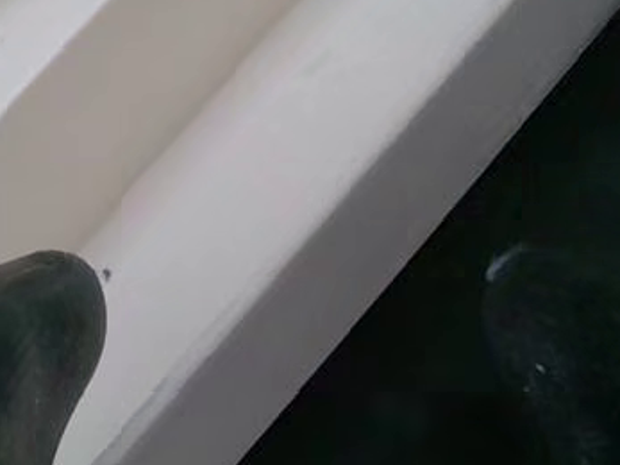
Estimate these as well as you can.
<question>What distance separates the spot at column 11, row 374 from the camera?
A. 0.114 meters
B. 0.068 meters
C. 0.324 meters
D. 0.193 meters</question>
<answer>B</answer>
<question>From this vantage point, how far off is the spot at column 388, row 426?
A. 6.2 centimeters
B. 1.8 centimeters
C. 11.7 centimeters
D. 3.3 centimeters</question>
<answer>C</answer>
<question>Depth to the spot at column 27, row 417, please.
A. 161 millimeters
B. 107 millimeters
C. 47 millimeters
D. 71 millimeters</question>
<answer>D</answer>
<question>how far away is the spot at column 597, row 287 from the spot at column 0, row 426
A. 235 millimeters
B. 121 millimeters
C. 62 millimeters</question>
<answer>C</answer>
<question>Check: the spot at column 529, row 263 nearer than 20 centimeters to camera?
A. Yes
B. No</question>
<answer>A</answer>
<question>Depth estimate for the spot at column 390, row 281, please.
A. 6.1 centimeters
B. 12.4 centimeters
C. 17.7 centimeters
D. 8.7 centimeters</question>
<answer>B</answer>
